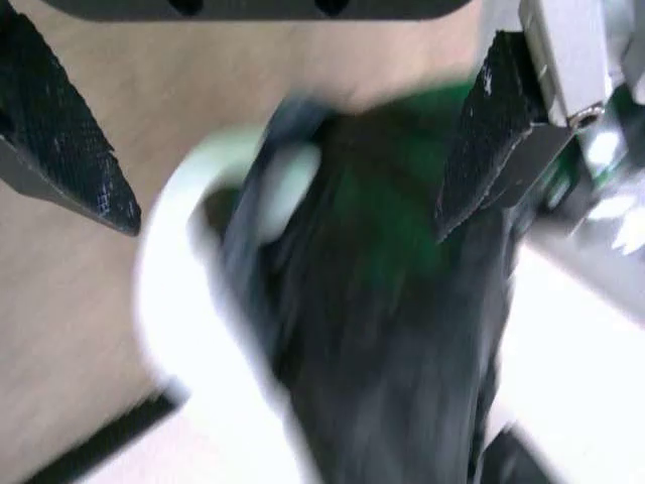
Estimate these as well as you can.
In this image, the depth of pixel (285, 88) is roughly 20 inches.
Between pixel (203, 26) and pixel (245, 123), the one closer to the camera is pixel (203, 26).
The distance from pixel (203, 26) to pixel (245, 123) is 5 inches.
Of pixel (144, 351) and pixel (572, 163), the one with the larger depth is pixel (144, 351).
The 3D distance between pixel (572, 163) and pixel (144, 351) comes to 24 inches.
